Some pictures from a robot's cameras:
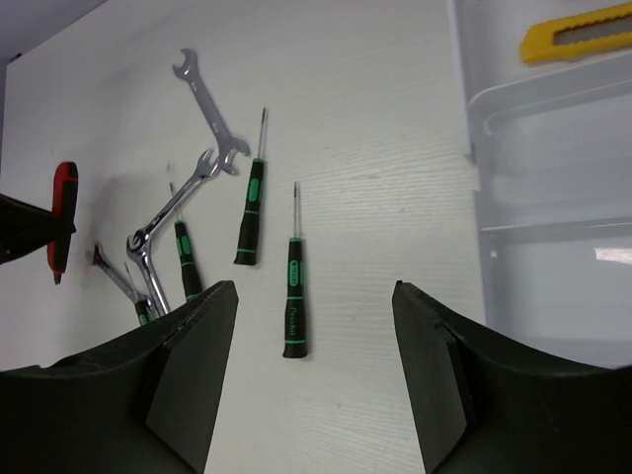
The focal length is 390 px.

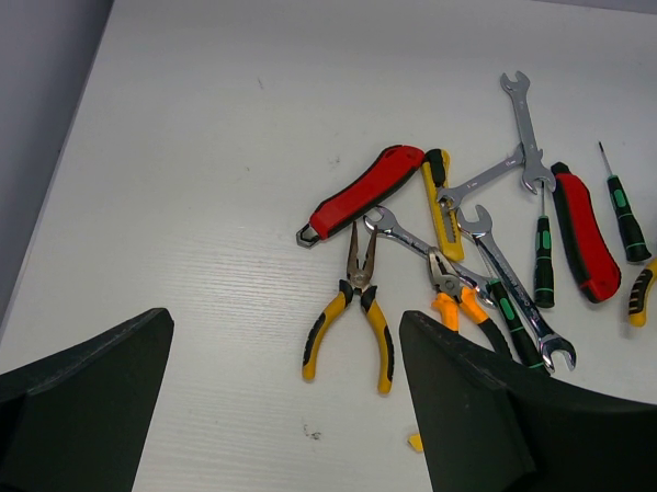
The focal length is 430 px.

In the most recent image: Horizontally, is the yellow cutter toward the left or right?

right

